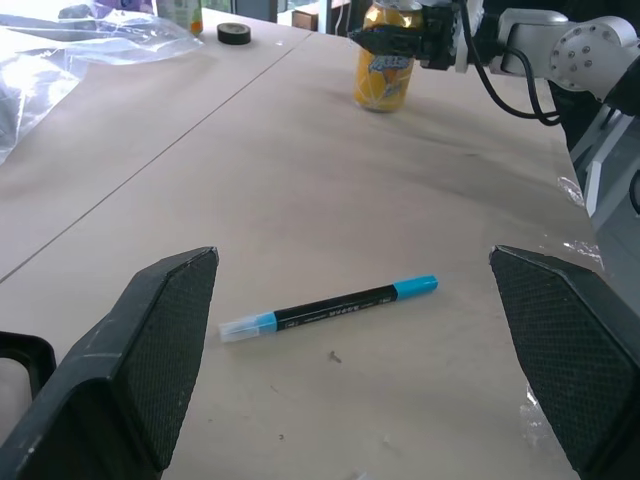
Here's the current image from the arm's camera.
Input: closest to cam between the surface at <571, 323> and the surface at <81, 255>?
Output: the surface at <571, 323>
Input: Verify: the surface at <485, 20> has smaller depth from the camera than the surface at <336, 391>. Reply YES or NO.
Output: NO
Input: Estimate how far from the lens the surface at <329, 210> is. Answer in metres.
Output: about 0.313 metres
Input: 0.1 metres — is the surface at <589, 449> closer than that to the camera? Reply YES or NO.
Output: YES
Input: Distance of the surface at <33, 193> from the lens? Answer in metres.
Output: about 0.293 metres
